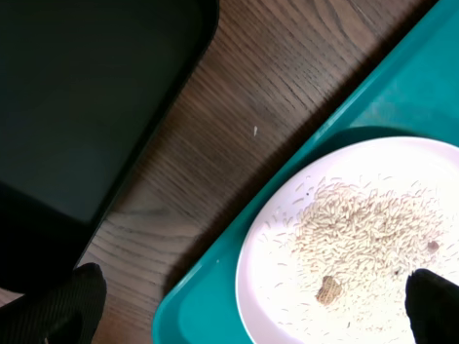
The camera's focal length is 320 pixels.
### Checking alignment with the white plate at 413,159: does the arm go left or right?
right

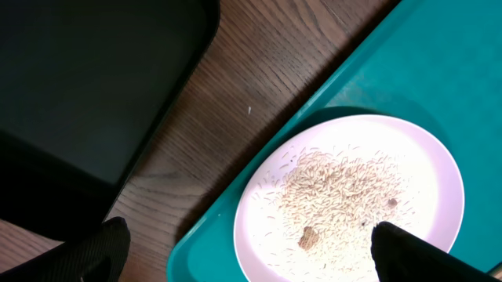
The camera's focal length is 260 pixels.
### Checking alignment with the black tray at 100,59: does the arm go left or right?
left

